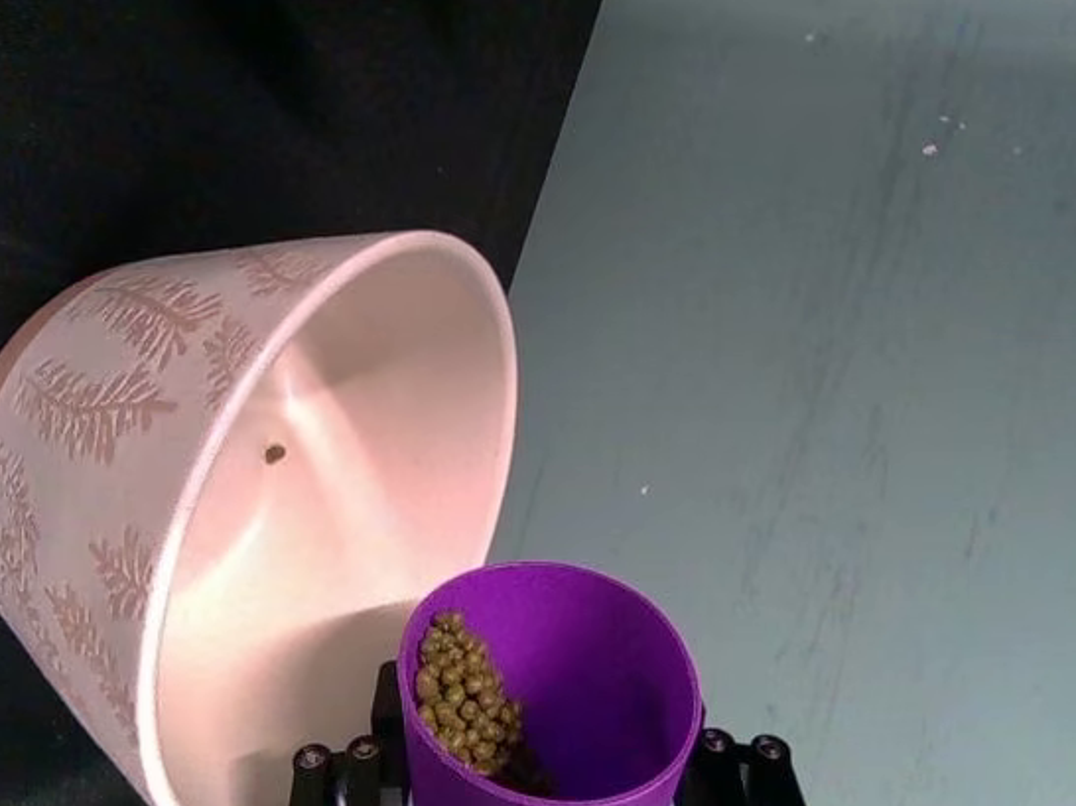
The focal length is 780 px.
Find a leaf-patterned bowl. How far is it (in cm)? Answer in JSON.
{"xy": [180, 420], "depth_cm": 11.5}
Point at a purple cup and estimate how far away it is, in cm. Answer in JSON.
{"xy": [596, 667], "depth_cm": 15.8}
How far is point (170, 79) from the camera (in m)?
0.187
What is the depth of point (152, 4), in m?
0.178
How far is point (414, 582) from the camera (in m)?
0.225
